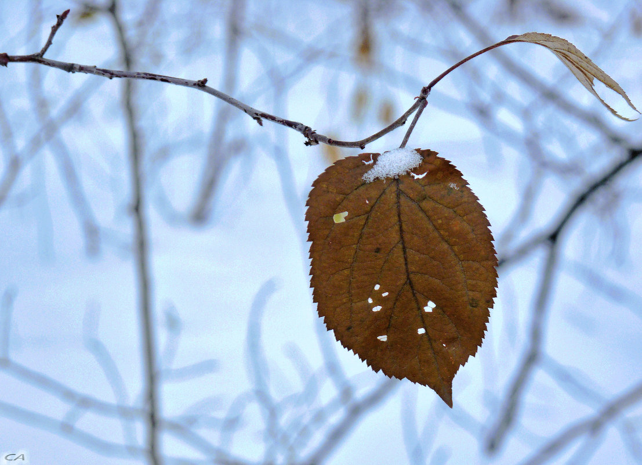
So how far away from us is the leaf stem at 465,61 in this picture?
~18.2 centimeters
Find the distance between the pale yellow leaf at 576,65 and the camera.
~18.5 centimeters
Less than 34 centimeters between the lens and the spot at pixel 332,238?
Yes
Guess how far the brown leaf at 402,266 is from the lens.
~18.6 centimeters
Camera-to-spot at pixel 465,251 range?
~18.5 centimeters
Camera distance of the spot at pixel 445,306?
~18.5 centimeters
